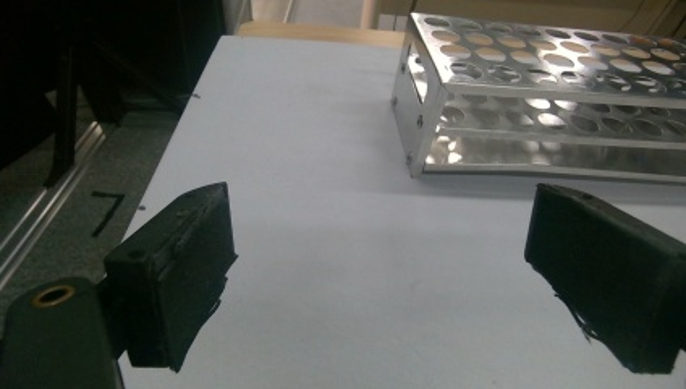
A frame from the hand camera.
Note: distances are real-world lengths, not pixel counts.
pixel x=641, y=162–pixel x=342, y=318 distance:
24.3 centimetres
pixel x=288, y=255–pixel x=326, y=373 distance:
6.3 centimetres
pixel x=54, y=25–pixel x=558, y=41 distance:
131.9 centimetres
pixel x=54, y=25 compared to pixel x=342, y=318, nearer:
Pixel x=342, y=318
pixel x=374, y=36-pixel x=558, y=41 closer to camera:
Pixel x=558, y=41
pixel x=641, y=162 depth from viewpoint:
24.9 centimetres
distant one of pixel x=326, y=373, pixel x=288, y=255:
Pixel x=288, y=255
